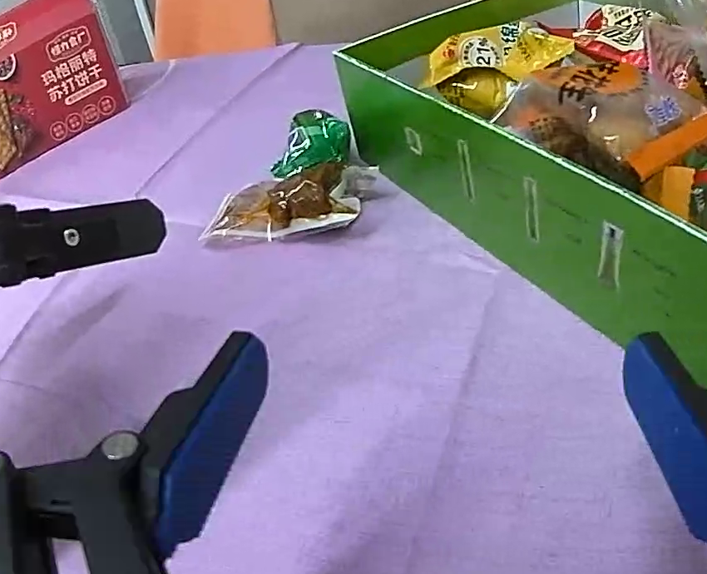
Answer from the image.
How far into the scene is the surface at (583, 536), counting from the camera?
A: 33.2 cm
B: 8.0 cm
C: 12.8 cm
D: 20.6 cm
C
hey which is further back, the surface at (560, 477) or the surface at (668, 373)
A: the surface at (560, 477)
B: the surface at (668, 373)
A
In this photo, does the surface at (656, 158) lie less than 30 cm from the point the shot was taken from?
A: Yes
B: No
A
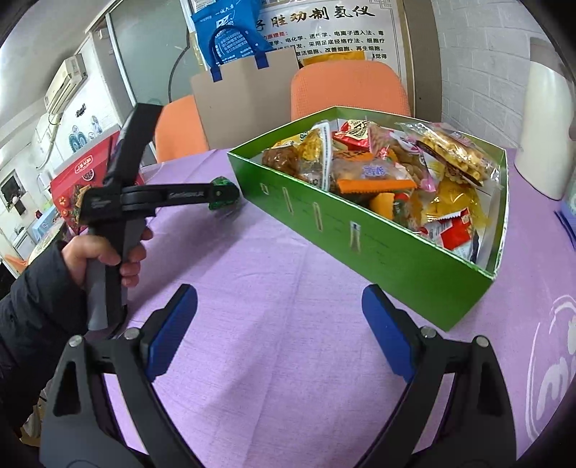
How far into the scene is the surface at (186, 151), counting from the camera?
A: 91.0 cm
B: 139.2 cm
A
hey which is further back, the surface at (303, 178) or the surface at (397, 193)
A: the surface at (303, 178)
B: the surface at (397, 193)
A
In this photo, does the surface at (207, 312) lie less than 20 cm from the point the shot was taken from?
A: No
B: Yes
B
